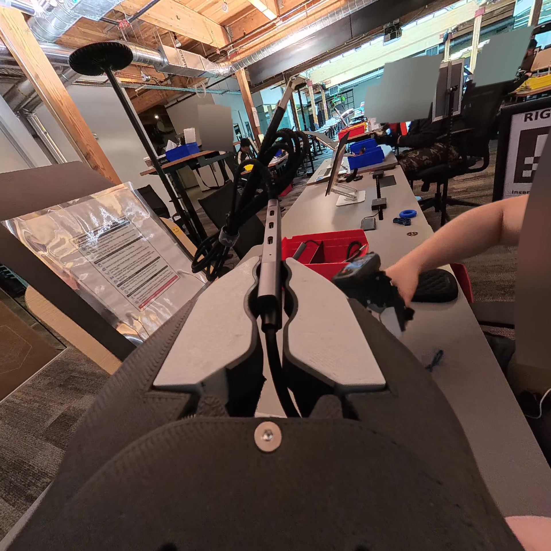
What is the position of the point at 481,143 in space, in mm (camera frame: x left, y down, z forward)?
(-1599, -1020, 1792)

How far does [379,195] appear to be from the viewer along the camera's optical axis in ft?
4.45

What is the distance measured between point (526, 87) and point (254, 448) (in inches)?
211.34

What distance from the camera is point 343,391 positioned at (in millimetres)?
63

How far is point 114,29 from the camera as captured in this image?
375.6 centimetres

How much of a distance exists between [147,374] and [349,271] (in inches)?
12.84

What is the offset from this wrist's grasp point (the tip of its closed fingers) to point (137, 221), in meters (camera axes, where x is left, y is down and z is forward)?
(0.312, -0.114, 0.381)

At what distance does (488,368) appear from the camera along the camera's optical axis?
0.39 m

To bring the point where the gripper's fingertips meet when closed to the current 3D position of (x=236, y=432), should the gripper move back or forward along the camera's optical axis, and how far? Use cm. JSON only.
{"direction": "back", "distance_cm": 9.3}

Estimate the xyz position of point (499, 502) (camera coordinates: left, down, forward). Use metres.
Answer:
(-0.260, 0.263, 0.268)

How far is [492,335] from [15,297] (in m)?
5.27

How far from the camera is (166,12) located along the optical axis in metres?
3.63

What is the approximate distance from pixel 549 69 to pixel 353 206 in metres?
4.91

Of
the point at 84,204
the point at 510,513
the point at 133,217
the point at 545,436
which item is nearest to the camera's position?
the point at 510,513

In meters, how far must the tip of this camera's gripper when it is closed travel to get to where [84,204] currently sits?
0.50

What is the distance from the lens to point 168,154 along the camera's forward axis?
7.785ft

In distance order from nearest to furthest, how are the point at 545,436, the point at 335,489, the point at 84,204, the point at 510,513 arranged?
1. the point at 335,489
2. the point at 510,513
3. the point at 545,436
4. the point at 84,204

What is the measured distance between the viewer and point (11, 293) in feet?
11.13

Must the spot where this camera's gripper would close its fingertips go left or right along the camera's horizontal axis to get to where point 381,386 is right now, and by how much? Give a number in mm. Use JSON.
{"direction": "right", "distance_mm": 30}

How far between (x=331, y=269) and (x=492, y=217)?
1.093 feet

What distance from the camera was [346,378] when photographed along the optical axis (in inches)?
2.57

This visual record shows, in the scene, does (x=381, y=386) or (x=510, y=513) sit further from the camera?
(x=510, y=513)

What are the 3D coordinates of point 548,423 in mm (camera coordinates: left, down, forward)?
(-408, 221, 346)

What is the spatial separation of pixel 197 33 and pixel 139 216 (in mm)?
5846

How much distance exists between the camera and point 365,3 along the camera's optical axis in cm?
415.4

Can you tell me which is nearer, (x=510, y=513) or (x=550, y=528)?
(x=550, y=528)
